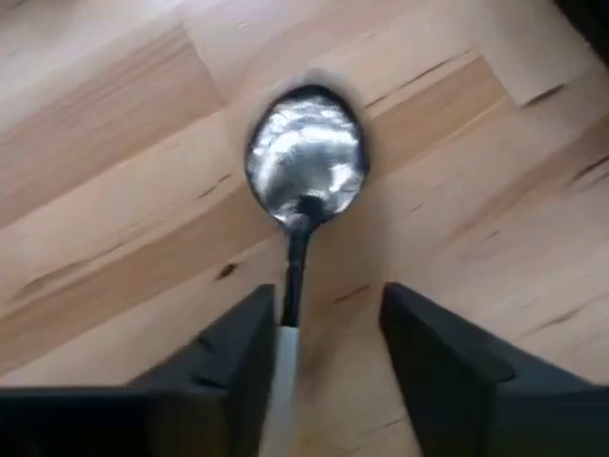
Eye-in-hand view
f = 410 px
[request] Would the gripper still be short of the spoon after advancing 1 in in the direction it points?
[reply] no
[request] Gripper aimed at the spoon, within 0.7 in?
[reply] no
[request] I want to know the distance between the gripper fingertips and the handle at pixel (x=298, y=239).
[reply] roughly 0.8 in
